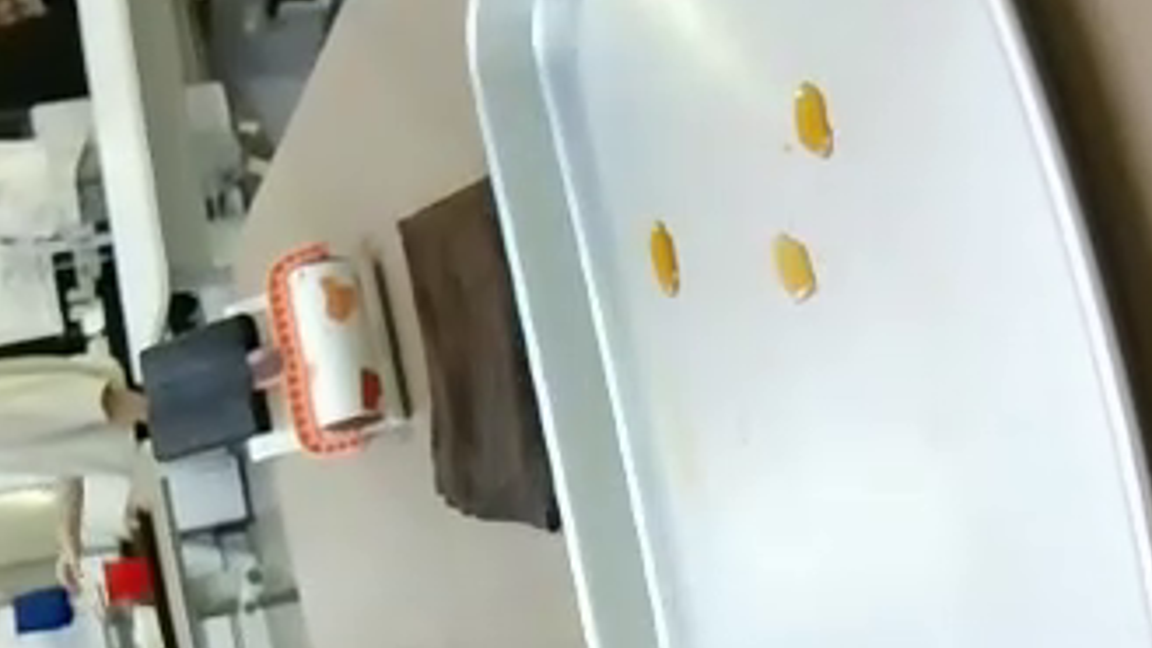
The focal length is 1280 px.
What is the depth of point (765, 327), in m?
0.412
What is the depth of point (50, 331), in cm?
561.4
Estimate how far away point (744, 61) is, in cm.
39.7
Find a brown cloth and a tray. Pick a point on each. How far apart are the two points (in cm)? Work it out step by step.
Brown cloth: pixel (495, 471), depth ~ 63.7 cm
Tray: pixel (859, 499), depth ~ 37.7 cm
Difference across the image ~ 9.7 cm
Depth difference = 63.7 - 37.7 = 26.0 cm
Total distance = sqrt(difference across the image**2 + depth difference**2) = sqrt(9.7**2 + 26.0**2) = 27.8 cm
